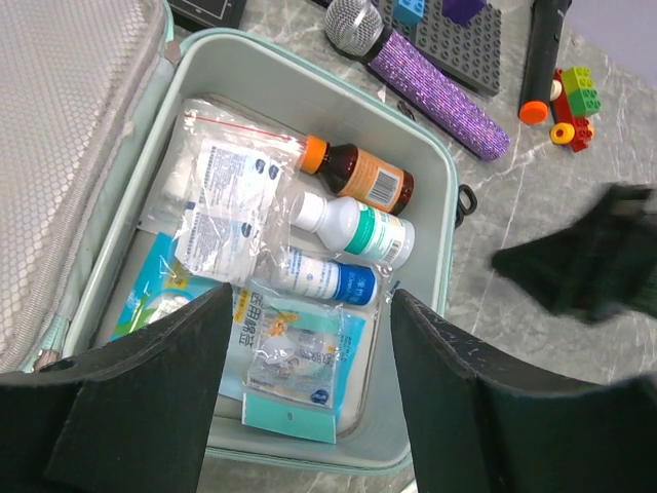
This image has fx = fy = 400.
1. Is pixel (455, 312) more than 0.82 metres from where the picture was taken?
nope
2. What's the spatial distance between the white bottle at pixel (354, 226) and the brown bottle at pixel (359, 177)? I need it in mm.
43 millimetres
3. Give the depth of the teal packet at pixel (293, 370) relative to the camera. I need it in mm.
279 millimetres
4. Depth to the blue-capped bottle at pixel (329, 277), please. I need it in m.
0.307 metres
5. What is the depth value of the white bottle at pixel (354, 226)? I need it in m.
0.313 metres
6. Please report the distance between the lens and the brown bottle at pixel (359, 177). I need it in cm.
32.7 centimetres
